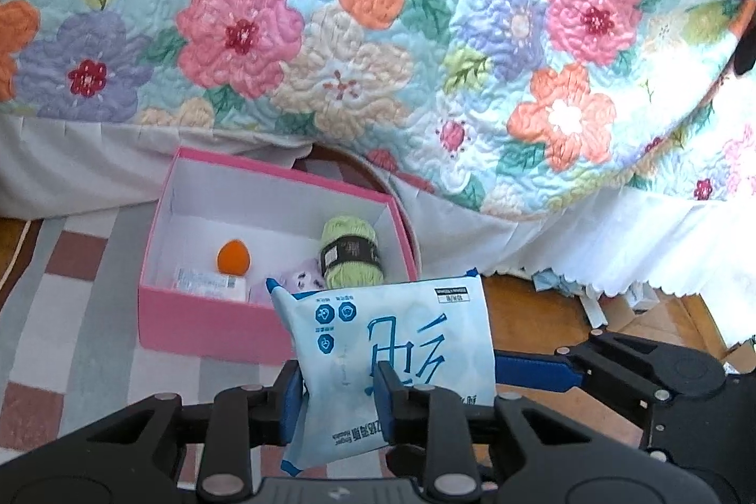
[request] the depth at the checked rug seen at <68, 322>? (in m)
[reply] Around 0.342 metres
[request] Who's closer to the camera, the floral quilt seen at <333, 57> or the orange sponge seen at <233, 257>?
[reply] The floral quilt
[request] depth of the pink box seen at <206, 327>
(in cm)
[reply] Around 34.5 centimetres
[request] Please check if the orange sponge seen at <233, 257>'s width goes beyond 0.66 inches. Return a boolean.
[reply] True
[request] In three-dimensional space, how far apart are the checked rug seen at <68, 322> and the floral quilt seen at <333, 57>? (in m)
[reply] Around 0.397 metres
